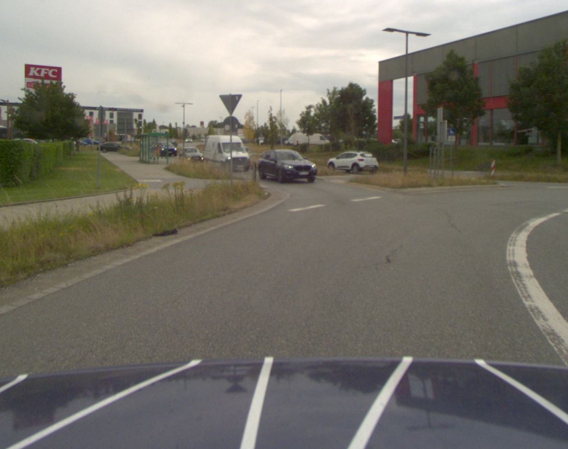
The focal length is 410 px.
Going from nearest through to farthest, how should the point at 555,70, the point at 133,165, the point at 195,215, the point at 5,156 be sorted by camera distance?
the point at 195,215 → the point at 5,156 → the point at 555,70 → the point at 133,165

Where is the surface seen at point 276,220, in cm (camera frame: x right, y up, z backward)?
(-20, 14, -962)

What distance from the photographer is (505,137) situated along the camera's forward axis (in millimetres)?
39561

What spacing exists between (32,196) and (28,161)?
3075mm

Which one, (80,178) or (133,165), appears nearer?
(80,178)

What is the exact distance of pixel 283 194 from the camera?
51.6 ft

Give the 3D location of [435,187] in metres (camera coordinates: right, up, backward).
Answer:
(6.04, 1.56, -16.65)

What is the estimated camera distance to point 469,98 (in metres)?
30.9

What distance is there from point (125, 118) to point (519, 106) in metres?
54.4

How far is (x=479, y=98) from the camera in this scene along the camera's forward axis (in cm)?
3316

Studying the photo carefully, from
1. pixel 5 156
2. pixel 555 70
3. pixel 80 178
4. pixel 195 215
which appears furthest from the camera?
pixel 555 70

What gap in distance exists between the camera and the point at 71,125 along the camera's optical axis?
1241 inches

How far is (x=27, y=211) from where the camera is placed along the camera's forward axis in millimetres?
10139

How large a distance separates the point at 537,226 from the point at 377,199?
5574 millimetres

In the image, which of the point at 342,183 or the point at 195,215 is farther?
the point at 342,183

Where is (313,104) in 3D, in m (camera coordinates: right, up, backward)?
(3.57, 14.52, -48.01)

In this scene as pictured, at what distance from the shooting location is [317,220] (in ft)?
31.3

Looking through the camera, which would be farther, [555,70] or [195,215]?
[555,70]

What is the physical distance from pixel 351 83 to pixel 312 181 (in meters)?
26.3

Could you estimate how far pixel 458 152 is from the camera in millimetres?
33731

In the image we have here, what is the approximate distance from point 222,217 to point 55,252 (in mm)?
4281

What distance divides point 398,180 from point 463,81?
63.6 feet

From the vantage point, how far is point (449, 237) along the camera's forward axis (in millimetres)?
7722
